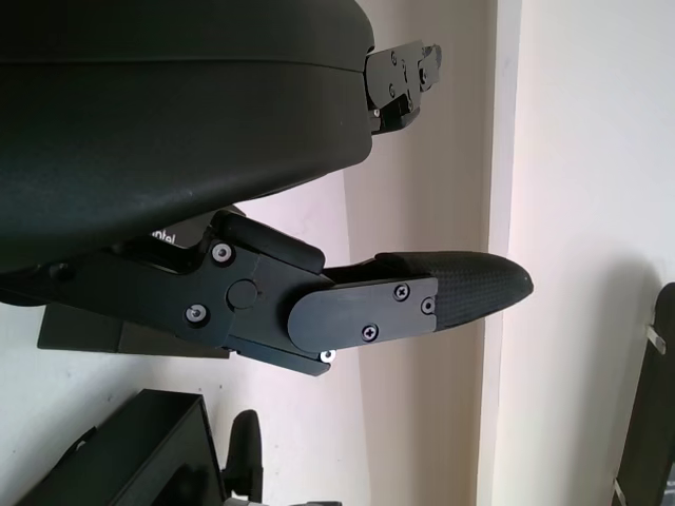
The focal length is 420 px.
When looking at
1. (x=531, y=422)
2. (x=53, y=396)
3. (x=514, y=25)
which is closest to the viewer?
(x=53, y=396)

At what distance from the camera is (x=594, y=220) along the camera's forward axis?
567 millimetres

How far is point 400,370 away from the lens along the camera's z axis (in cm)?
67.5

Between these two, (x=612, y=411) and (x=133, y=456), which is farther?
(x=612, y=411)

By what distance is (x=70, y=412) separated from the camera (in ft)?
0.601

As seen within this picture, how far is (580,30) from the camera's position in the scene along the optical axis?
499 mm

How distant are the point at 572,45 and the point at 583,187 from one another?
18.0 cm

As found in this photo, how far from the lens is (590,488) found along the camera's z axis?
70.8 cm

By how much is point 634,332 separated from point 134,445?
683 mm

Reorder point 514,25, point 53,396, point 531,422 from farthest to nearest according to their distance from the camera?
1. point 531,422
2. point 514,25
3. point 53,396

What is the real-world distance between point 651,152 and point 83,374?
0.655m

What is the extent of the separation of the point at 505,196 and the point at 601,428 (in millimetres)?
429

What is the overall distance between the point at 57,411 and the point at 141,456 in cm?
4.1

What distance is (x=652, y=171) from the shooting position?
1.770 ft

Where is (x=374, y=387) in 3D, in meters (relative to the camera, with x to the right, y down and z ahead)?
(0.064, 0.230, 0.688)

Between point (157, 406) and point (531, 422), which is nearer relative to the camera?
point (157, 406)

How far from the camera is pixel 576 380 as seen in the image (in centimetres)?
64.5

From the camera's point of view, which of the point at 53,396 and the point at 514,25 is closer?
the point at 53,396

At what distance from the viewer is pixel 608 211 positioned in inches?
22.10

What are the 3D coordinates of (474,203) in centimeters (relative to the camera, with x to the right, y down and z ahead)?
(19.7, -6.5, 59.1)

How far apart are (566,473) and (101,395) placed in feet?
2.572

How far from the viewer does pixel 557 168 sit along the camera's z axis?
551mm

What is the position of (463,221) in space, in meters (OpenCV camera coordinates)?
(0.186, -0.040, 0.603)
